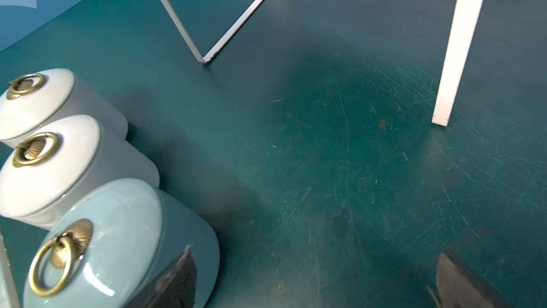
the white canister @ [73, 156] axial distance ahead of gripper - 9cm
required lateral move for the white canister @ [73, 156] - left
